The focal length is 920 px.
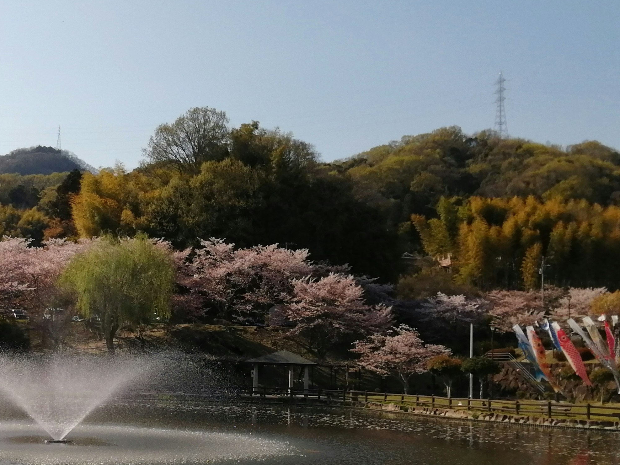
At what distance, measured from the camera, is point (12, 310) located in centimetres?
6945

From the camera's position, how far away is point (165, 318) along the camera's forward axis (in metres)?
67.9

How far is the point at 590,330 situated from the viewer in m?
48.7

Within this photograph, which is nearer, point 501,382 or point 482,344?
point 501,382

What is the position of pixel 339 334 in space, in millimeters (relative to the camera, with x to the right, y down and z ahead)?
(2147, 7777, 69860)

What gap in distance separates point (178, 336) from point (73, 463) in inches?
1747

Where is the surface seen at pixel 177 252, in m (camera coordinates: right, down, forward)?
(-10.63, 1.60, 73.15)

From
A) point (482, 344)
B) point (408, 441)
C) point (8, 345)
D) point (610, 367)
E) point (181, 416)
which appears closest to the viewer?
point (408, 441)

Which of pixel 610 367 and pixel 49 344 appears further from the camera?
pixel 49 344

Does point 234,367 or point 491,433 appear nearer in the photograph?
point 491,433

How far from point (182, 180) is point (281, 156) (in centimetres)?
883

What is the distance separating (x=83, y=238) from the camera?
7478 centimetres

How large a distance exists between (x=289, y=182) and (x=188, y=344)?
2028 cm

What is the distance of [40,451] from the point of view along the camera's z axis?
2469cm

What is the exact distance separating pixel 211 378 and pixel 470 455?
3344cm

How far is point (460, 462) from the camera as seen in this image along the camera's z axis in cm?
2706

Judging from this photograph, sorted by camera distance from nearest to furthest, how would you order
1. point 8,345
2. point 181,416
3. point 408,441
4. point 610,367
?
point 408,441
point 181,416
point 610,367
point 8,345

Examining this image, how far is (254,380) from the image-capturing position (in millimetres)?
54061

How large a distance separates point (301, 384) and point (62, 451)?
3659 centimetres

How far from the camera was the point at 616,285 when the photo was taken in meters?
81.9

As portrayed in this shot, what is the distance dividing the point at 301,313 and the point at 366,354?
6413 mm

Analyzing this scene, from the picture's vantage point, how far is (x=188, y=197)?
7738 centimetres

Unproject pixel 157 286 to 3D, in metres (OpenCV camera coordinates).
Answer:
(-10.57, 3.76, 62.71)
